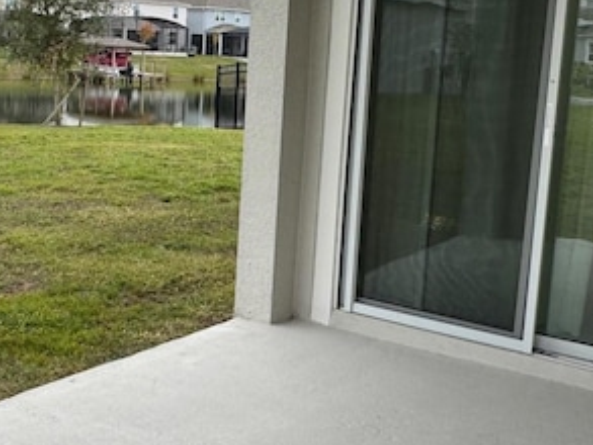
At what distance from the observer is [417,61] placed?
14.0ft

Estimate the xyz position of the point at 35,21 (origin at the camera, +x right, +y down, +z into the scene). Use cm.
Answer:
(-401, -310, 1287)

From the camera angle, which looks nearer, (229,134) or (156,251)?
(156,251)

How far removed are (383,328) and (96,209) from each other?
3492 mm

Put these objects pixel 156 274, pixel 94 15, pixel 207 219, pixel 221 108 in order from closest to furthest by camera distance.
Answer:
pixel 156 274 → pixel 207 219 → pixel 94 15 → pixel 221 108

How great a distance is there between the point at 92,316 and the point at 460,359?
6.37 ft

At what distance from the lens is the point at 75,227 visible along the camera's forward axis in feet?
21.3

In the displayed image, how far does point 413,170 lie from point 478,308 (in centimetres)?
73

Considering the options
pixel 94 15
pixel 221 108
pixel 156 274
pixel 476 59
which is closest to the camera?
pixel 476 59

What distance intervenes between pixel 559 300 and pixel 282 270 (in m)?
1.35

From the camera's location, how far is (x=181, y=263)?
5854 millimetres

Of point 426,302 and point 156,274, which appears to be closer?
point 426,302

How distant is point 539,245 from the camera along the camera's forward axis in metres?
4.05

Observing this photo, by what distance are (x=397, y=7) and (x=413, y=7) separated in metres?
0.08

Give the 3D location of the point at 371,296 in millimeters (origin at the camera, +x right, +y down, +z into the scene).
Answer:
(377, 378, 4551)

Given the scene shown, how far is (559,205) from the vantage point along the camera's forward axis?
159 inches

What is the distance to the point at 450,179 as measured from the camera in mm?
4268

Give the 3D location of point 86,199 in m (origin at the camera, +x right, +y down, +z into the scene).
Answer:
(-1.86, -0.20, 7.50)

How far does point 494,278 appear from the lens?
13.8 feet

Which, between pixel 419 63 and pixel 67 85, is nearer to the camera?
pixel 419 63

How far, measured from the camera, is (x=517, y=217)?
4120mm

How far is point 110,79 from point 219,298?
1101cm

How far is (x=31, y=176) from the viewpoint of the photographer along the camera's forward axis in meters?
8.21
